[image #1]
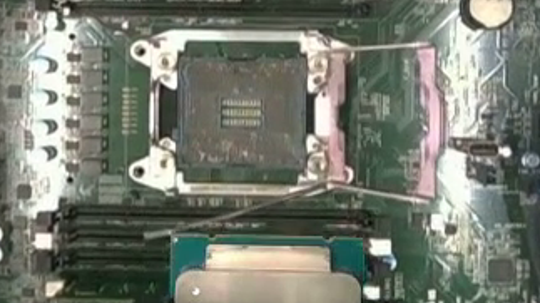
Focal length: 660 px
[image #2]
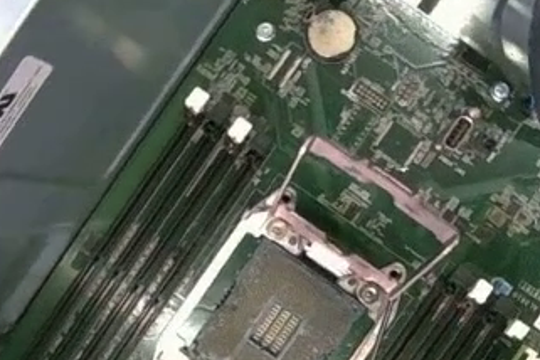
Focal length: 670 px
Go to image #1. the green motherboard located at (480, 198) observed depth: 308 mm
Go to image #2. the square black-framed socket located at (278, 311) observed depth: 279 mm
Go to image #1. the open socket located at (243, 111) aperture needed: 86 mm
